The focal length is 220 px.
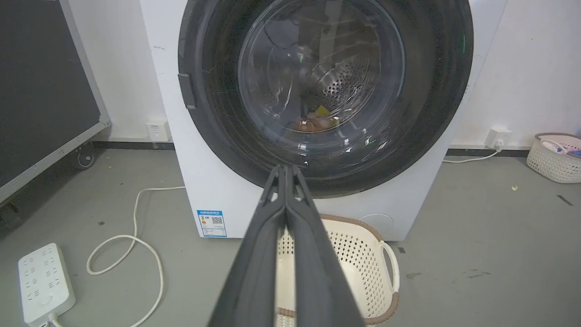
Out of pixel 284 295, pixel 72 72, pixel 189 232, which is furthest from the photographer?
pixel 72 72

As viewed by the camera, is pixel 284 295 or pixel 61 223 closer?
pixel 284 295

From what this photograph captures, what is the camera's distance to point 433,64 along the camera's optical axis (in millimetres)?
363

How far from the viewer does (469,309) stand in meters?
0.520

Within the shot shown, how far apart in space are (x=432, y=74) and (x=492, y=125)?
0.990 m

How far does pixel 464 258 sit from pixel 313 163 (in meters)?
0.576

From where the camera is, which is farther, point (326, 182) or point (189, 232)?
point (189, 232)

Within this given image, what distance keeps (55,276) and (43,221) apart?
32.3 cm

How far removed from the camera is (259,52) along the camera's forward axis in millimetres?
407

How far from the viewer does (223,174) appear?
52.7 centimetres

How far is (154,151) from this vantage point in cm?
113.0

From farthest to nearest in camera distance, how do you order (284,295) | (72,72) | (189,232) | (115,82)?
1. (115,82)
2. (72,72)
3. (189,232)
4. (284,295)

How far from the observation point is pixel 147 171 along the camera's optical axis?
98.2cm

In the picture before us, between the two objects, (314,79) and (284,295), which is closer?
(314,79)

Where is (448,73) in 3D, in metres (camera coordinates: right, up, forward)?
(0.266, 0.141, 0.358)

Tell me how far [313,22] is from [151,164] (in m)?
0.982

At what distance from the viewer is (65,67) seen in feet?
2.660

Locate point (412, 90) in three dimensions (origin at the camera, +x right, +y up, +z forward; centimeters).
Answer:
(22.2, 12.2, 39.1)

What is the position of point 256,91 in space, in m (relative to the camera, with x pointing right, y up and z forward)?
(-0.066, 0.135, 0.448)

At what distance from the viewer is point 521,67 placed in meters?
0.882

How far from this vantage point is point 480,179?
3.128 feet

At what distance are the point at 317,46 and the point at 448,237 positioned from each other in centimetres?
72.0

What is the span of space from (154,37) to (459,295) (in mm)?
894
